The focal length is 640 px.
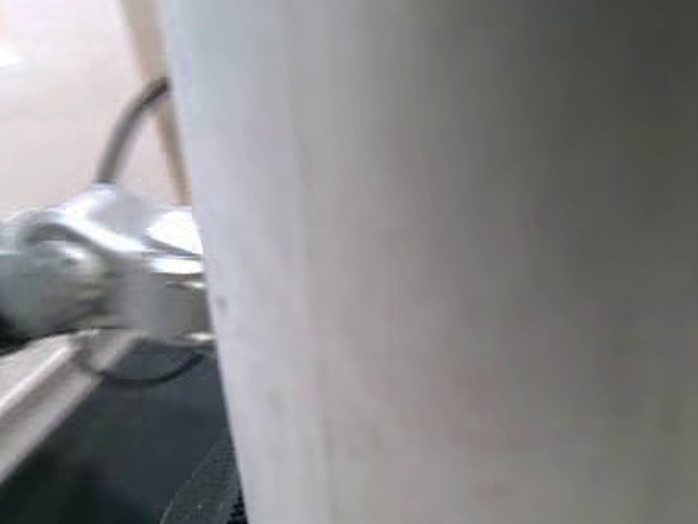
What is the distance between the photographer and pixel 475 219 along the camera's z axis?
0.138 ft

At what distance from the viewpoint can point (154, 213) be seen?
11.22 inches

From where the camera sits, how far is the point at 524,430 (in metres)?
0.046

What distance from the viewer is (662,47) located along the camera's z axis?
3.7 centimetres

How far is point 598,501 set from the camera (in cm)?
4.7

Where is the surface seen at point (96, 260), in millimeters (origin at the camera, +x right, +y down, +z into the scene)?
(-105, 0, 274)

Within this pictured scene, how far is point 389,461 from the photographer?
0.165 ft

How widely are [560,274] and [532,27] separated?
0.016m

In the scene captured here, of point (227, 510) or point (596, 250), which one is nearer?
point (596, 250)

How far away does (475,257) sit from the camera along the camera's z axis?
43mm

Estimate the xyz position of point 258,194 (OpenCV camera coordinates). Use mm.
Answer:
(-7, -5, 49)

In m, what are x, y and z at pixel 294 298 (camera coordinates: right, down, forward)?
(-0.004, 0.003, 0.050)

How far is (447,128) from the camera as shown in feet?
0.134

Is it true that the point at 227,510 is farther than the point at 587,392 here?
Yes

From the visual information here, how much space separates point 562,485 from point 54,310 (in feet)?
0.927

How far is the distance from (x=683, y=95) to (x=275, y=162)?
0.089 ft

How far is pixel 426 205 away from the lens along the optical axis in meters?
0.043

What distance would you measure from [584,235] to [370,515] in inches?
1.16
